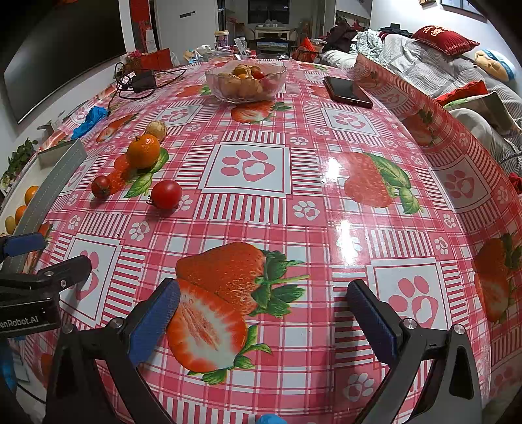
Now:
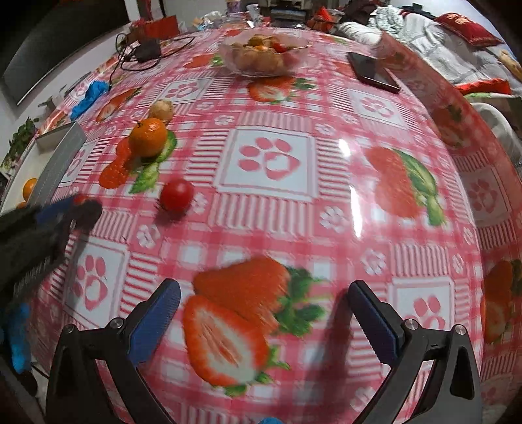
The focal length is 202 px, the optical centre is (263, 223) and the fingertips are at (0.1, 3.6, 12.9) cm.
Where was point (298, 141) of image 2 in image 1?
[274, 151]
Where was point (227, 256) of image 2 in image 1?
[209, 244]
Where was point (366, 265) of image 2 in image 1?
[342, 249]
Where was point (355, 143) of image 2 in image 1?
[327, 150]
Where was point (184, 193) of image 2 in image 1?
[173, 192]
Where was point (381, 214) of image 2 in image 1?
[354, 205]
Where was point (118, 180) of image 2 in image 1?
[115, 188]
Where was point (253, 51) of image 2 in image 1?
[236, 79]
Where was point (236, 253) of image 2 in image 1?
[216, 241]
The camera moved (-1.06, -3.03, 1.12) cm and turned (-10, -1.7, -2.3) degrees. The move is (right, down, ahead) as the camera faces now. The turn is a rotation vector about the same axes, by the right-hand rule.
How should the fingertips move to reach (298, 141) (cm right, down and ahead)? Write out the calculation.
Same point in image 1: (274, 151)
Lens distortion: small
Without the rotation = (274, 151) rotated by (10, 1.7, 2.3) degrees = (285, 109)
Parallax in y = 109 − 141 = -32 px
Pixels from centre = 109 − 223 = -114 px
Depth = (focal length × move down − pixels from centre × move ahead) ÷ parallax = (202 × (-3.03) − (-114) × 1.12) ÷ (-32) = (-612.06 − (-127.68)) ÷ (-32) = -484.38 ÷ (-32) = 15.1 cm
Right of the camera ≈ 2.8 cm
Down from the camera ≈ -6.5 cm
From the fingertips = (right, down, depth) − fingertips = (2.8, -6.5, 15.1) − (0.1, 3.6, 12.9) = (2.7, -10.1, 2.2) cm
Would the fingertips close on that exact spot? no
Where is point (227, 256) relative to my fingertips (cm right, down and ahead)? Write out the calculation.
Same point in image 1: (209, 244)
Lens distortion: small
Without the rotation = (209, 244) rotated by (10, 1.7, 2.3) degrees = (215, 207)
Parallax in y = 207 − 256 = -49 px
Pixels from centre = 207 − 223 = -16 px
Depth = (focal length × move down − pixels from centre × move ahead) ÷ parallax = (202 × (-3.03) − (-16) × 1.12) ÷ (-49) = (-612.06 − (-17.92)) ÷ (-49) = -594.14 ÷ (-49) = 12.1 cm
Right of the camera = (x − centre x) × depth ÷ focal length = (227 − 263) × 12.1 ÷ 202 = -2.2 cm
Down from the camera = (y − centre y) × depth ÷ focal length = (256 − 223) × 12.1 ÷ 202 = 2.0 cm
From the fingertips = (right, down, depth) − fingertips = (-2.2, 2.0, 12.1) − (0.1, 3.6, 12.9) = (-2.3, -1.6, -0.8) cm
Would the fingertips close on that exact spot? maybe
